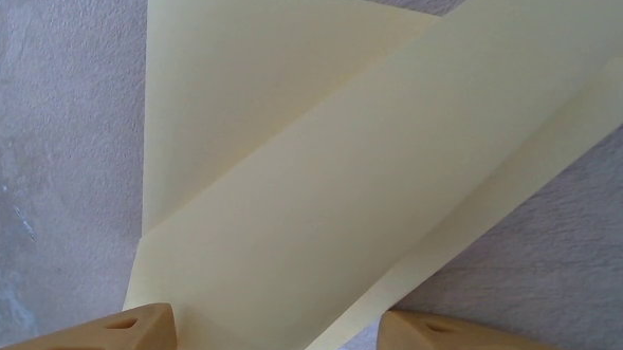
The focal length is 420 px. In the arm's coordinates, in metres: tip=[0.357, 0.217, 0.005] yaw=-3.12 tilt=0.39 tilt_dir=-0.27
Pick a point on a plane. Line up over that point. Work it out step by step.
Plane: pixel (348, 185)
Going straight down, the gripper lands at: (285, 322)
Error right in the picture ≈ 0.013 m
Error up in the picture ≈ 0.035 m
Picture right, in the arm's axes = (cos(yaw), sin(yaw)) = (cos(-3.12), sin(-3.12)) = (-1.000, -0.022)
Picture up, in the arm's axes = (-sin(yaw), cos(yaw)) = (0.022, -1.000)
Move = error right * picture right + error up * picture up = 0.013 * (-1.000, -0.022) + 0.035 * (0.022, -1.000) = (-0.012, -0.035) m
Goal = tip + move = (0.357, 0.217) + (-0.012, -0.035) = (0.345, 0.182) m
Length of the move = sqrt((-0.012)^2 + (-0.035)^2) = 0.037 m
Lined up before the move (within 0.02 m)? 0.037 >= 0.02, so no
